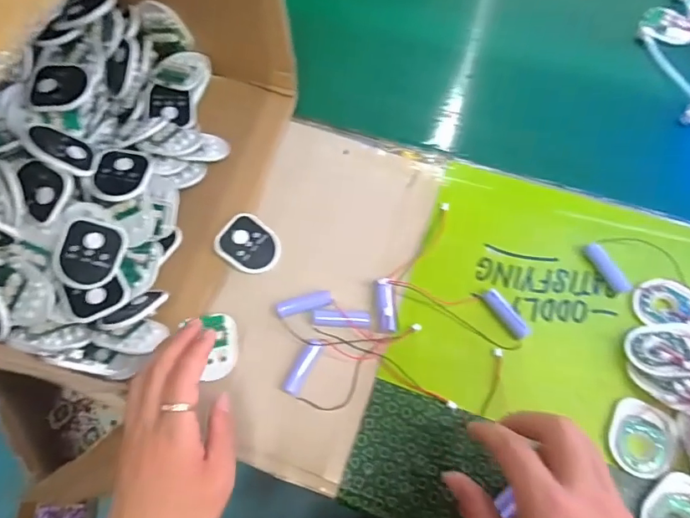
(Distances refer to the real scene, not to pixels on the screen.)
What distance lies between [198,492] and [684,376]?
1.235ft

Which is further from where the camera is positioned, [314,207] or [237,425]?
[314,207]

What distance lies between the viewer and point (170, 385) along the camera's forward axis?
32.8cm

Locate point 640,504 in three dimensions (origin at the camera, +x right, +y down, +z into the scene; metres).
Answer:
(0.227, 0.189, 0.371)

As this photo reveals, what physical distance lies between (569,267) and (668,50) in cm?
35.9

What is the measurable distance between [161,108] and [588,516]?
49.7cm

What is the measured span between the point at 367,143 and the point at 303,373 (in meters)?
0.255

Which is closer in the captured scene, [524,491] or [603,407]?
[524,491]

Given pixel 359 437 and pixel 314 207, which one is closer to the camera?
pixel 359 437

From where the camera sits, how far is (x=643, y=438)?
0.388m

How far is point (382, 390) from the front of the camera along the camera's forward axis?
0.413 m

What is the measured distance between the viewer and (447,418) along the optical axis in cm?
40.3

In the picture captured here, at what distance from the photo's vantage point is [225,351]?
42.3 cm

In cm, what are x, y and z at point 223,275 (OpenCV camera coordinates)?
(-11.8, 1.6, 46.3)

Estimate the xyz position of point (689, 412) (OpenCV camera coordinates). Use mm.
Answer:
(269, 120, 379)

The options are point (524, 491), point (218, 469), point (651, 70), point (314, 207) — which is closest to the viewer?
point (524, 491)

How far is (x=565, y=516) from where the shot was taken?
0.856 ft

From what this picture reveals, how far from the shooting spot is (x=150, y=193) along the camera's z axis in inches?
17.36

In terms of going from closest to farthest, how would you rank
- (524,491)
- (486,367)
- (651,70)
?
(524,491) < (486,367) < (651,70)

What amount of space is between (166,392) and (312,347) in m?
0.131

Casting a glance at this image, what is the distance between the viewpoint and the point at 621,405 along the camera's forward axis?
0.403 m

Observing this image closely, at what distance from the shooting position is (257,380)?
0.419 metres

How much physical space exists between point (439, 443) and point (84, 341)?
12.04 inches
